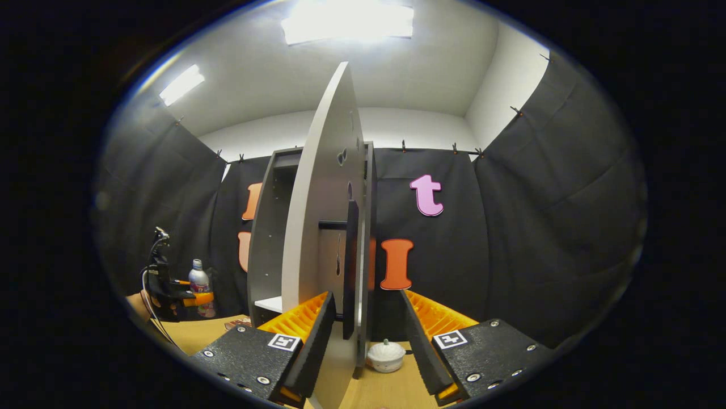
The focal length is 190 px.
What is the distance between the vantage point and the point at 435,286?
0.81 meters

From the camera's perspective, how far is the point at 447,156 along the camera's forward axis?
44.67 inches

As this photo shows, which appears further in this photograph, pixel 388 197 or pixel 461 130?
pixel 461 130

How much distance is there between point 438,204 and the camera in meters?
0.99

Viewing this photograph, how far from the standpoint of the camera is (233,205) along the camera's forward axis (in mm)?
939

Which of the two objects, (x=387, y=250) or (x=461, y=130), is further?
(x=461, y=130)

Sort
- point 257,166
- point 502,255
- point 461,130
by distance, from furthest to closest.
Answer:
1. point 461,130
2. point 257,166
3. point 502,255

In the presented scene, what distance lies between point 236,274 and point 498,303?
1.42m

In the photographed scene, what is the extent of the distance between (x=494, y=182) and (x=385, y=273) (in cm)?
90.0

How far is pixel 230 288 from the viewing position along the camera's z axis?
717 mm

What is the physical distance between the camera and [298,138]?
69.38 inches

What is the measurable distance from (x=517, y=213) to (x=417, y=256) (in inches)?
24.43

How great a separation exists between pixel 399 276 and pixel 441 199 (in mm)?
547

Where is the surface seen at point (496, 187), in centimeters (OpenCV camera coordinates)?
(79.9, -15.3, 90.8)

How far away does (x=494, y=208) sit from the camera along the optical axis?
0.88 meters

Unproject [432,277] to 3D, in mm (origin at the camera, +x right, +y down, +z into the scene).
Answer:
(339, 394, 826)

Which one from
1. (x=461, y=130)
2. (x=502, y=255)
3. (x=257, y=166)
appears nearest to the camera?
(x=502, y=255)

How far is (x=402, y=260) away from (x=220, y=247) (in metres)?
1.03

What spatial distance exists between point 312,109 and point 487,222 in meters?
2.41

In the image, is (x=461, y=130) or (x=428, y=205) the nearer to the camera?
(x=428, y=205)

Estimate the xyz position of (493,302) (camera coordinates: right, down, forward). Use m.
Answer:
(0.683, 0.567, 0.678)

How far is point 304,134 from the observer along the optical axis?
5.890ft

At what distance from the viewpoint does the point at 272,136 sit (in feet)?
5.83
